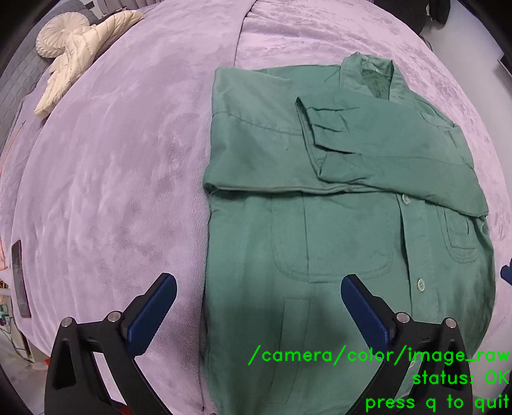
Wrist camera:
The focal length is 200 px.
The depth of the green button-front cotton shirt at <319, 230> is 0.19 m.
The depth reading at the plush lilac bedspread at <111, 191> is 0.19 m.
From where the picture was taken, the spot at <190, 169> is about 0.19 m away.
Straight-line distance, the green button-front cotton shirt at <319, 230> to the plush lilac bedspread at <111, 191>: 0.24 m.
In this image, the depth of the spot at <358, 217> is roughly 0.19 m.
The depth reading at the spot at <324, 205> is 0.20 m.
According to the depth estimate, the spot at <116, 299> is 0.16 m from the camera.
